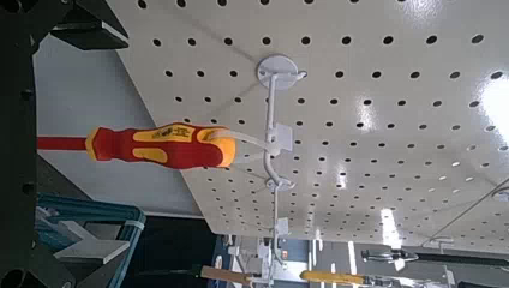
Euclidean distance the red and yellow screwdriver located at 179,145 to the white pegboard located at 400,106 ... 190 mm
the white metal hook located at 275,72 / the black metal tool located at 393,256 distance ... 228 mm
